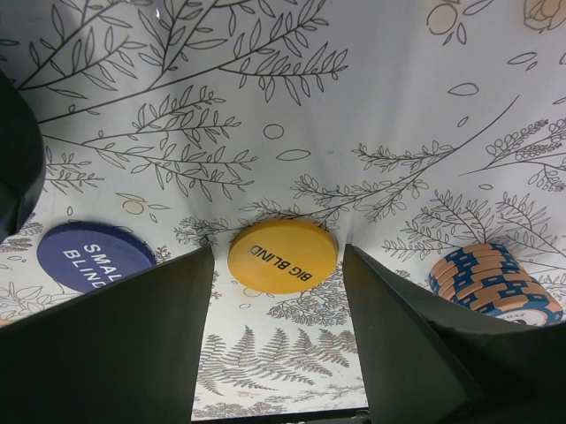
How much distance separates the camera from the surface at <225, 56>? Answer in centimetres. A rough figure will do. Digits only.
9

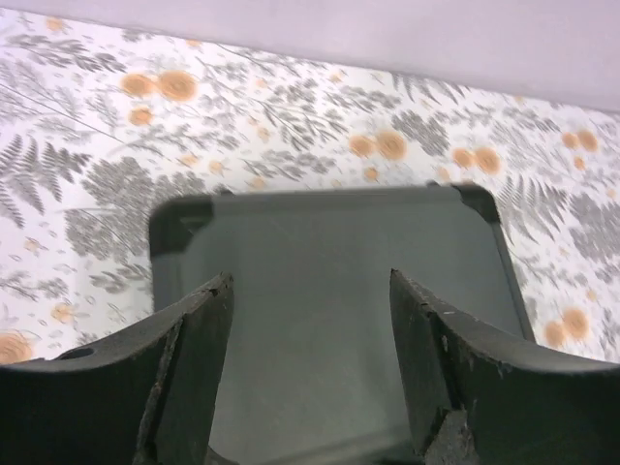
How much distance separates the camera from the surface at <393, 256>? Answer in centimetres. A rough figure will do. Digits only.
32

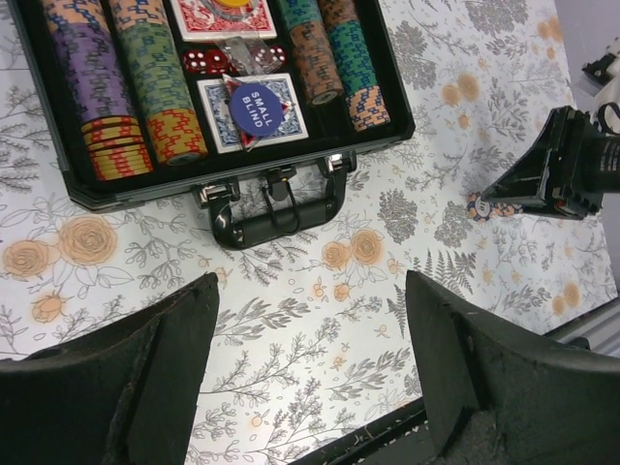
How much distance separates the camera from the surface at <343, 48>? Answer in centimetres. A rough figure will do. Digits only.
38

